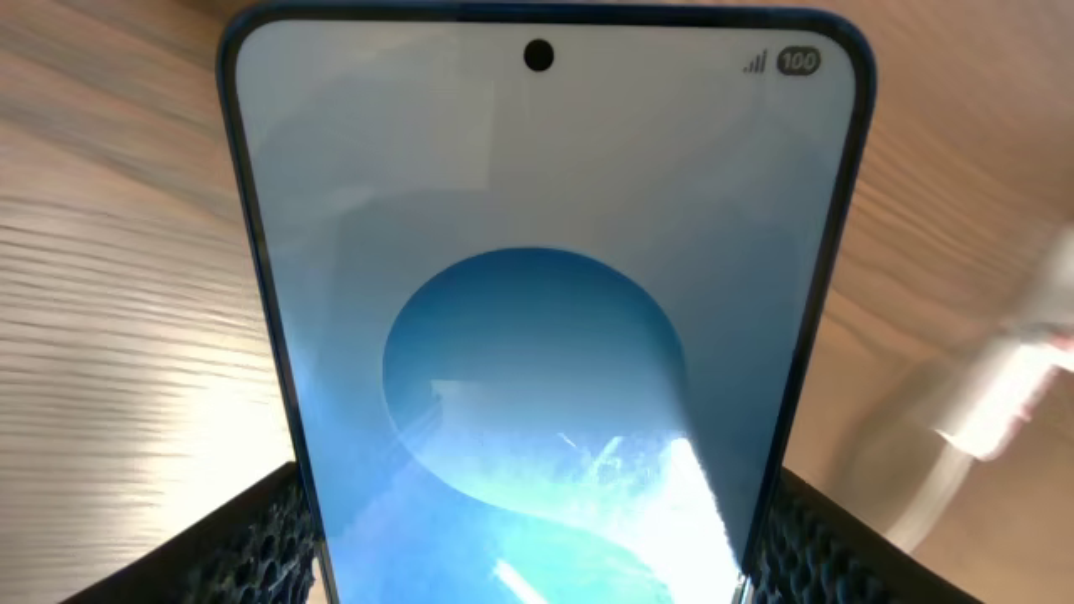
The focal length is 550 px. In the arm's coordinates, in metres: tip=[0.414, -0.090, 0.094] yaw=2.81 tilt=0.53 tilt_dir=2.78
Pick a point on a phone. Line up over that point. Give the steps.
Phone: pixel (546, 177)
Where the gripper would land: (535, 495)
Offset right in the image ≈ -0.001 m
Offset up in the image ≈ 0.057 m
Image right, in the arm's axes = (cos(yaw), sin(yaw)) = (cos(2.81), sin(2.81)) = (-0.946, 0.326)
Image up, in the arm's axes = (-sin(yaw), cos(yaw)) = (-0.326, -0.946)
Move = offset right × image right + offset up × image up = -0.001 × (-0.946, 0.326) + 0.057 × (-0.326, -0.946) = (-0.018, -0.054) m
Target = tip + move = (0.414, -0.090) + (-0.018, -0.054) = (0.396, -0.144) m
Distance to move = √((-0.018)² + (-0.054)²) = 0.057 m
Lined up before moving (within 0.02 m)? 0.057 ≥ 0.02, so no
